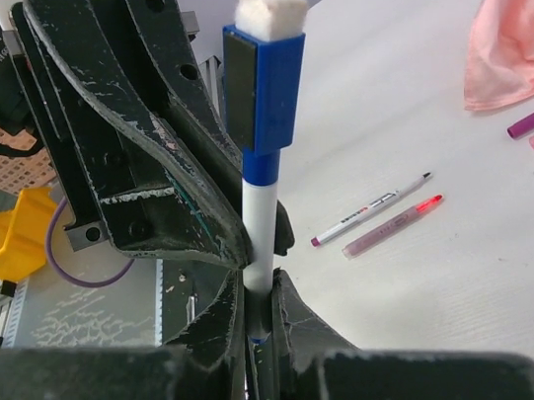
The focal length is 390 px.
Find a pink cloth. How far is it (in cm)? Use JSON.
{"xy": [532, 42], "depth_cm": 34.8}
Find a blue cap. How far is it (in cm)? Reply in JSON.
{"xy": [264, 87], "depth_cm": 7.4}
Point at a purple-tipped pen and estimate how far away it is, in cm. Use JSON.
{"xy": [369, 208], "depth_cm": 39.0}
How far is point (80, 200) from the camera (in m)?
0.163
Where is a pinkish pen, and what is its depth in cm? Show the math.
Pixel: (394, 222)
Endpoints: (344, 255), (443, 196)
Span in the image = √((443 - 344)² + (255 - 196)²) = 115 px
Real span ≈ 10.7 cm
Distance = focal length × real span / span in the image = 390 × 10.7 / 115 = 36.3 cm
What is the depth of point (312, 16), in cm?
60.2
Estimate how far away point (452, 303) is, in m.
0.316
